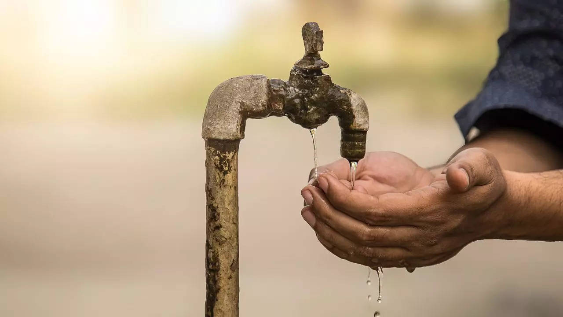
> More than 2 cm wide: is that true of the pipe elbow joint at pixel (237,106)? Yes or no?
Yes
> If you measured the pipe elbow joint at pixel (237,106) with a tape, what would you get along its longest side in cm? A rough figure will do.
7 cm
